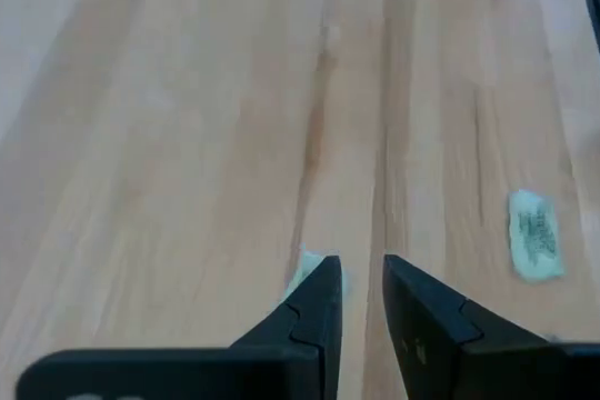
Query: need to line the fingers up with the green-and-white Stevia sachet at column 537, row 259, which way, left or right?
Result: right
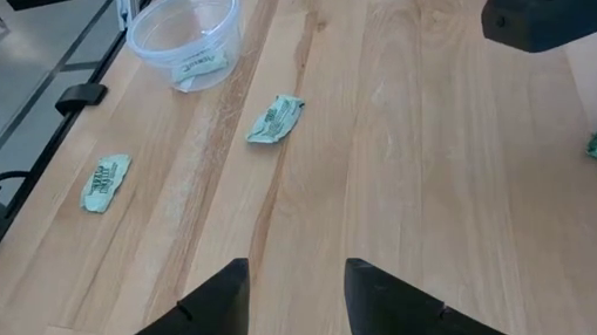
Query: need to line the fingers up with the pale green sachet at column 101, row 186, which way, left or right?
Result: left
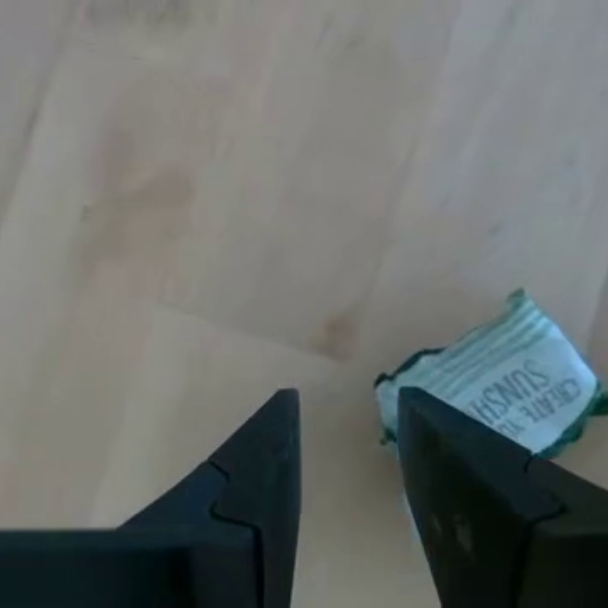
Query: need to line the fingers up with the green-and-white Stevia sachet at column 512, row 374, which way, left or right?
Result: right
